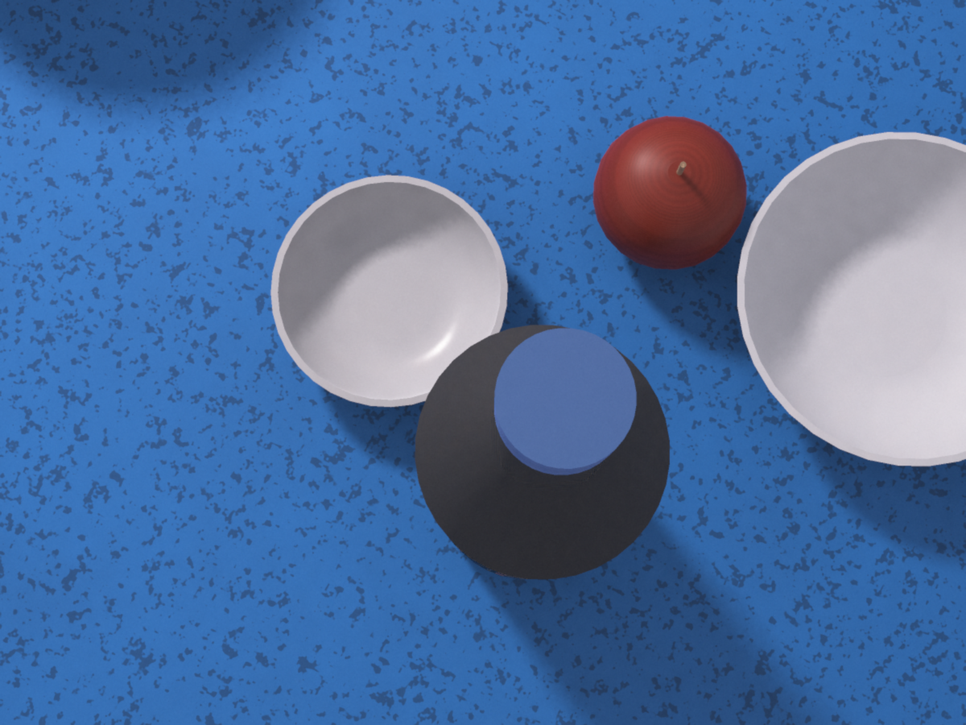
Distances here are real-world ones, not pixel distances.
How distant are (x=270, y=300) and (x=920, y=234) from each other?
29.2cm

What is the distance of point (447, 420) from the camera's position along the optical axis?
369mm

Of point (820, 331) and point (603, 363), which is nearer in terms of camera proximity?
point (603, 363)

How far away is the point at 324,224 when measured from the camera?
1.891ft

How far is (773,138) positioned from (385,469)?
0.23 meters

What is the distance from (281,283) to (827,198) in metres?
0.24

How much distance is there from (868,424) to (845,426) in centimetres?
1.3

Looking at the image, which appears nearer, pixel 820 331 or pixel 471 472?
pixel 471 472

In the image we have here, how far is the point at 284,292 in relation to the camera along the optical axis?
567 mm

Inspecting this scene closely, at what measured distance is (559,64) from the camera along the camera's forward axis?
1.988 ft

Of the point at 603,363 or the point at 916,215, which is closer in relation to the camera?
the point at 603,363

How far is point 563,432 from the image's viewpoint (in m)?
0.28

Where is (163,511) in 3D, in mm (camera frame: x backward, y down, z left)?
(-573, 65, 140)

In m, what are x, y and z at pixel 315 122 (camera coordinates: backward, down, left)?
(-0.602, -0.110, 0.077)

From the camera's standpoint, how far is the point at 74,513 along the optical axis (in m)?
0.57

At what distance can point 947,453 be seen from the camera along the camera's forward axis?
53.8 centimetres

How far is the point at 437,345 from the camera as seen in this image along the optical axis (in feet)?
1.90
